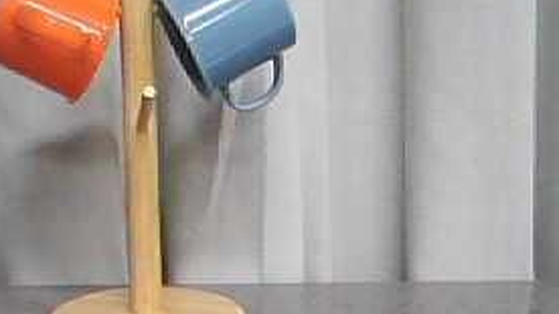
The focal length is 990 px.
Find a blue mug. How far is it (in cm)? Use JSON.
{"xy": [227, 21], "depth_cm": 61.6}
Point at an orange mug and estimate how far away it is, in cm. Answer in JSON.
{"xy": [47, 27], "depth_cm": 62.0}
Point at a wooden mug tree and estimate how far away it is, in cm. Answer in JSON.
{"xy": [140, 102], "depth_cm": 62.0}
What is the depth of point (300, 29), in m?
0.732
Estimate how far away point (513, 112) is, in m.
0.732
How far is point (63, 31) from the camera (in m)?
0.622
